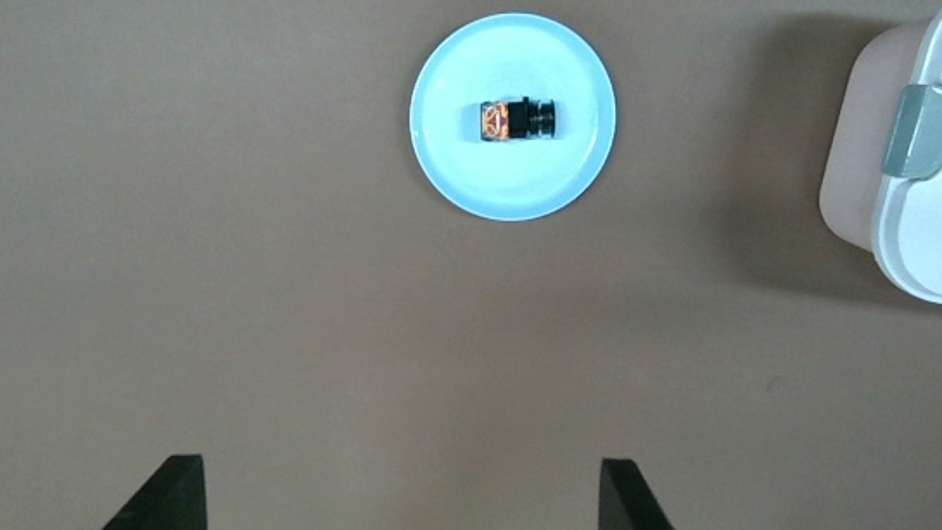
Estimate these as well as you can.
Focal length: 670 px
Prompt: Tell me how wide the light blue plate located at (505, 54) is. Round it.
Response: Best guess: 7 inches.

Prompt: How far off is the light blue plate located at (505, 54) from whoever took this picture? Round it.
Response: That's 24 inches.

